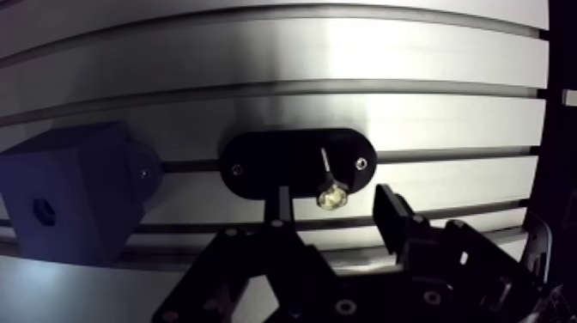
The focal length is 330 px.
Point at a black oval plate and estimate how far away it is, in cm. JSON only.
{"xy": [283, 163], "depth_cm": 20.9}
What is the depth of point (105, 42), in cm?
19.4
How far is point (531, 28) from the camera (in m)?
0.19
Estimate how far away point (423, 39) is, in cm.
19.5
